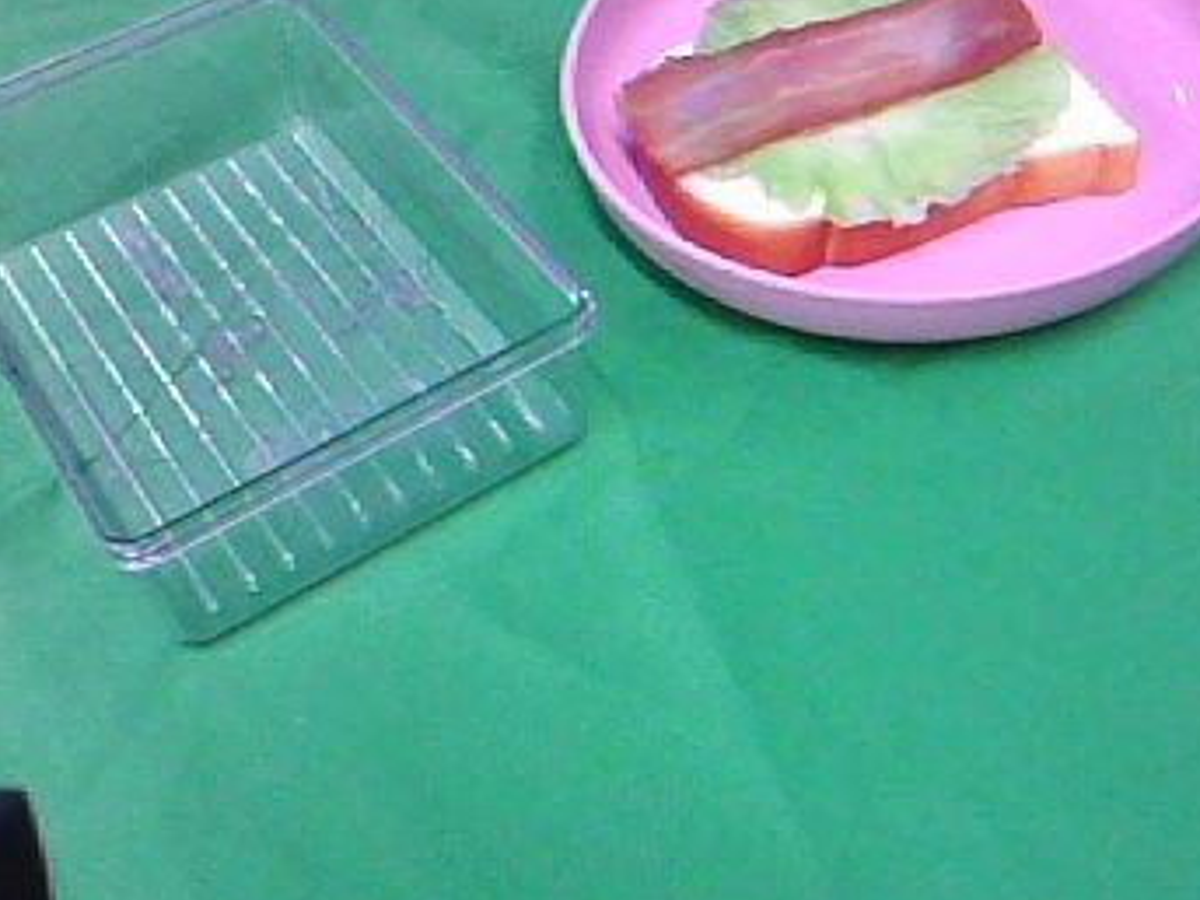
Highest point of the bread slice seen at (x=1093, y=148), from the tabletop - 2.3 centimetres.
